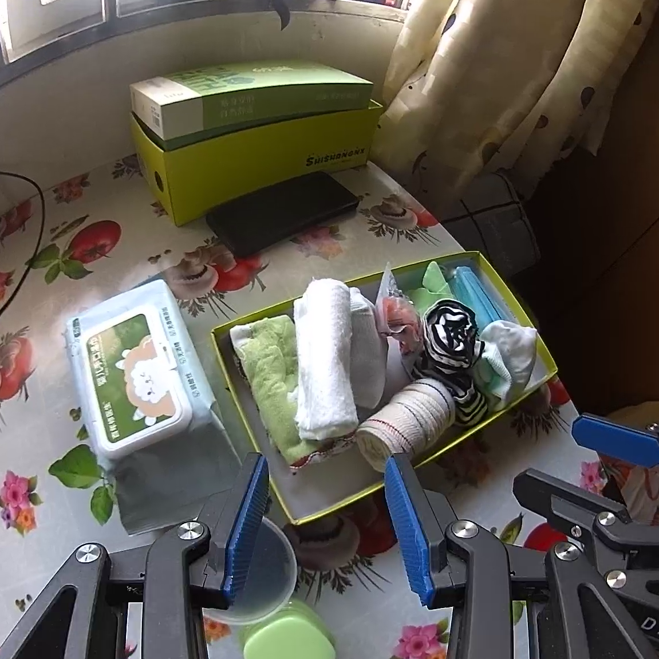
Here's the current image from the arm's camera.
<question>In the camera image, the black phone is present on which side of the striped bandage roll: left or right?</question>
<answer>left</answer>
<question>Is the list [the striped bandage roll, the black phone] already sorted by image x from largest to smallest, with x growing rightward?</question>
<answer>yes</answer>
<question>If objects in the photo were listed from top to bottom, which of the black phone or the striped bandage roll would come later?</question>
<answer>the striped bandage roll</answer>
<question>Reading the picture downward from its upper edge, which comes last, the black phone or the striped bandage roll?</question>
<answer>the striped bandage roll</answer>
